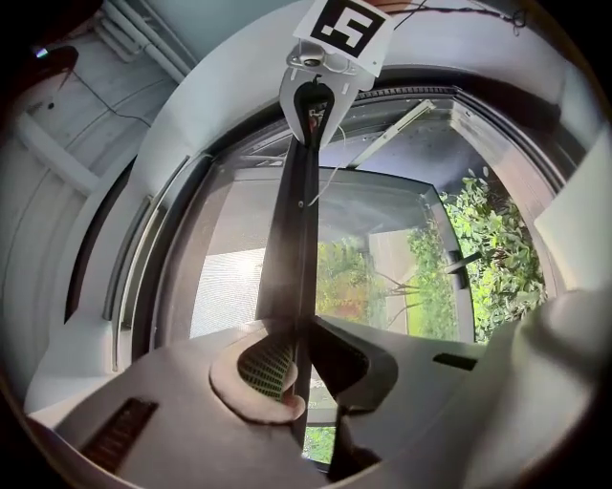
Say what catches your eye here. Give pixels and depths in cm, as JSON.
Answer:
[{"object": "pale path", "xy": [388, 257], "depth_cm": 35.7}]

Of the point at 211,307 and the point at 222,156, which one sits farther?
the point at 222,156

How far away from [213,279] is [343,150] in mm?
529

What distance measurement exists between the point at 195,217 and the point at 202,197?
6.9 centimetres

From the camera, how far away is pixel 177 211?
311 mm

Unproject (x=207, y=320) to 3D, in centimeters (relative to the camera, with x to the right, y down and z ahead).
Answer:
(-23.2, 18.1, 28.4)

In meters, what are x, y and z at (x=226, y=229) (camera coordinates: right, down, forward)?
(-0.228, -0.045, 0.392)

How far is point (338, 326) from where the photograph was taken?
0.287 feet

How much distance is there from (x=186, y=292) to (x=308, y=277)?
0.349m

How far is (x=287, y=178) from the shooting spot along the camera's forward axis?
152mm

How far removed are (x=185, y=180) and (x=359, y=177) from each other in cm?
57.4

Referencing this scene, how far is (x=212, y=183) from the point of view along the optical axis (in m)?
0.401

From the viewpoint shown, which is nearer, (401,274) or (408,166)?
(401,274)

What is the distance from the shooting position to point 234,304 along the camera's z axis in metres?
0.304

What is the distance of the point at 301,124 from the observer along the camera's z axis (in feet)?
0.533

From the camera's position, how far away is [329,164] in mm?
440

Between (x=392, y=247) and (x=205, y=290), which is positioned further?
(x=392, y=247)

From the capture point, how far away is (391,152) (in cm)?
39.5
